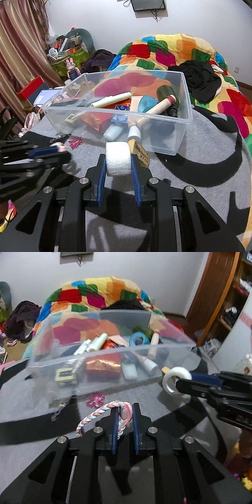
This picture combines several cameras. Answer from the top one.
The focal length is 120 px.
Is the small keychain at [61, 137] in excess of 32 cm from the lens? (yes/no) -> no
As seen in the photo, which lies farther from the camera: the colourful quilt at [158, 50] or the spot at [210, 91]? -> the colourful quilt at [158, 50]
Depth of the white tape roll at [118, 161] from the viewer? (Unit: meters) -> 0.110 m
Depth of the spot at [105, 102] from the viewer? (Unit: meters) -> 0.245 m
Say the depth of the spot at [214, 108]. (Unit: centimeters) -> 38.1 cm
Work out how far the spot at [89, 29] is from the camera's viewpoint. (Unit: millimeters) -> 1304 mm
